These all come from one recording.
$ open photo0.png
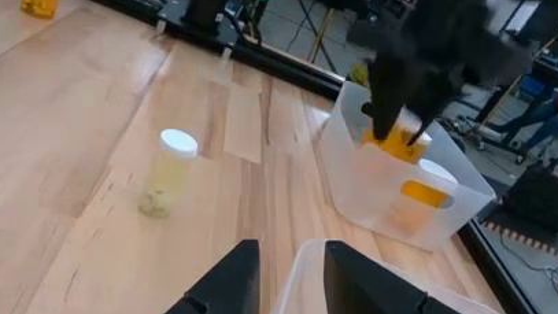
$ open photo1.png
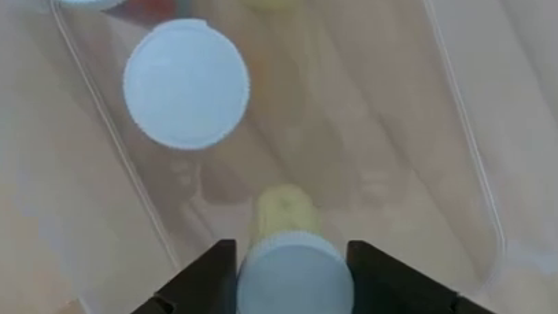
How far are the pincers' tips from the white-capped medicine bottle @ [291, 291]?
13 mm
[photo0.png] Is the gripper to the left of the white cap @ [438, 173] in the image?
yes
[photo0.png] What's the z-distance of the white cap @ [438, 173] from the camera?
427 mm
